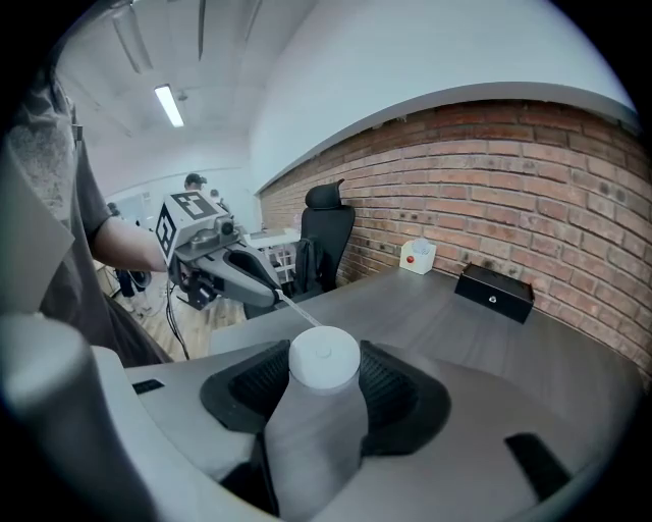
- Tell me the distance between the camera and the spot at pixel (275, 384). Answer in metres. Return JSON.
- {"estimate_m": 0.061}
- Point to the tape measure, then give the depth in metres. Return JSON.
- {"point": [324, 359], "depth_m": 0.076}
